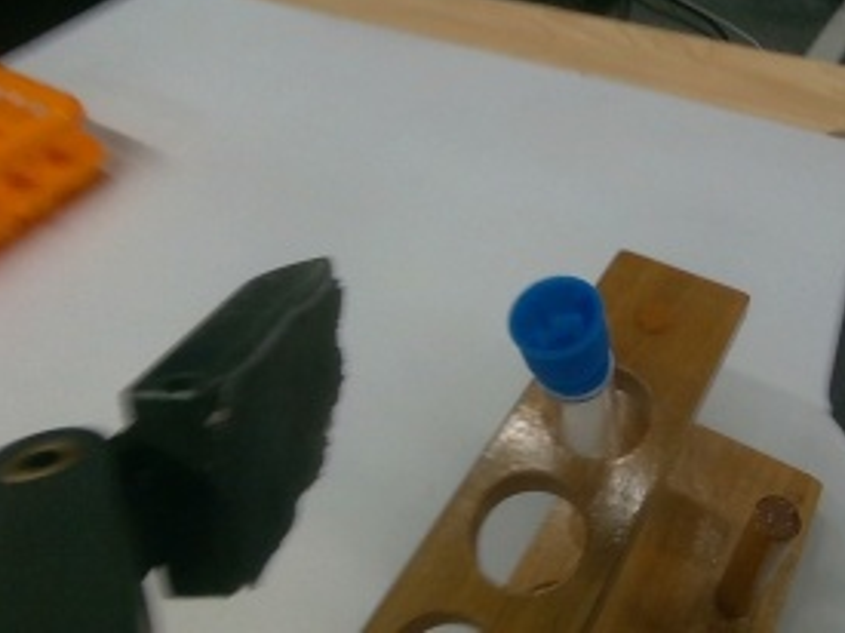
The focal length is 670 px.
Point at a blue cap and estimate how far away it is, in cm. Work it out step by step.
Position in the image: (557, 314)
Edges: (550, 278), (569, 396)
Apparent size = √((569 − 550)² + (396 − 278)²) = 120 px
True size ≈ 2.1 cm
Distance = focal length × true size / apparent size = 670 × 2.1 / 120 = 11.7 cm
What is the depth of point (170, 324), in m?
0.29
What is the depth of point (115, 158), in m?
0.38
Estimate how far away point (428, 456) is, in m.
0.23
